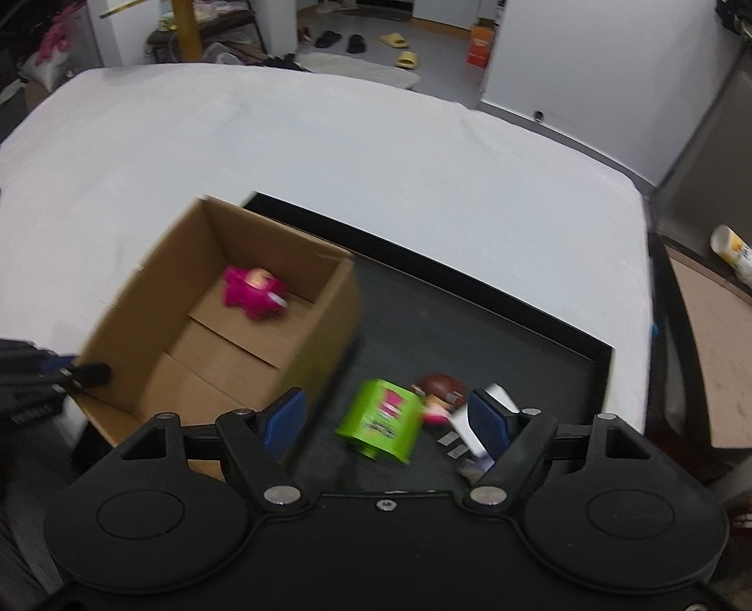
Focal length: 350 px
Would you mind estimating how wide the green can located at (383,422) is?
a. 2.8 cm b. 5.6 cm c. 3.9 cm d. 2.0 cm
b
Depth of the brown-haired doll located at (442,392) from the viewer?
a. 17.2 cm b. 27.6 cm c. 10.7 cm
b
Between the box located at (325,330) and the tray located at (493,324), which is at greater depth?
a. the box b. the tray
b
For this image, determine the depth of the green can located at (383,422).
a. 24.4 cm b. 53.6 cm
a
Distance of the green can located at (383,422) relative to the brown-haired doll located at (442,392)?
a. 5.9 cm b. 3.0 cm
a
